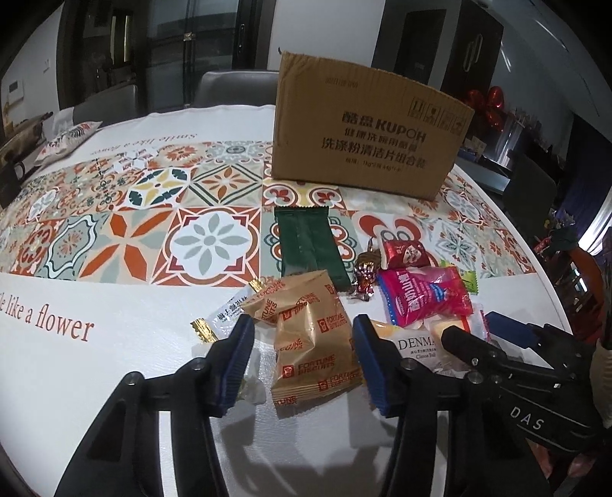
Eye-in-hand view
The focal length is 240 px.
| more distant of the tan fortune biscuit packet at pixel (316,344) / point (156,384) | the tan fortune biscuit packet at pixel (316,344) |
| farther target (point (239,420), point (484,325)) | point (484,325) |
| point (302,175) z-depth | 0.264 m |
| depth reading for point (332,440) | 0.106 m |
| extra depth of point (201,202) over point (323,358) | 0.119 m |
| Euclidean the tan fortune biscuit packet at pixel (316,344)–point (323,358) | 0.009 m |
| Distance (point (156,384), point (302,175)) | 0.251 m |
